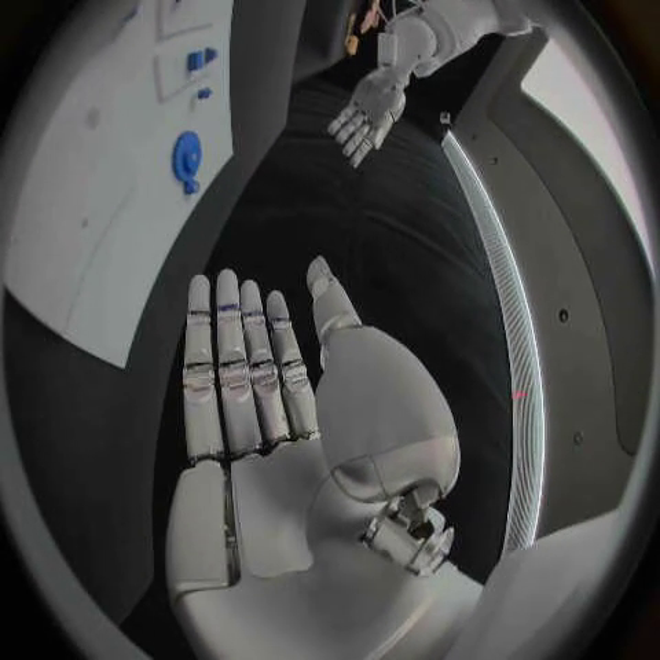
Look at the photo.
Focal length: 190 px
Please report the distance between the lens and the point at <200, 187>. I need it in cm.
25.4
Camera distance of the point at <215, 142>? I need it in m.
0.241
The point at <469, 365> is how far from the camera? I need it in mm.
714
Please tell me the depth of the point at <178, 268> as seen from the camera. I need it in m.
0.267
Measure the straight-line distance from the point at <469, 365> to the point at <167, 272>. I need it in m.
1.087
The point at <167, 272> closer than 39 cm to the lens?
Yes.
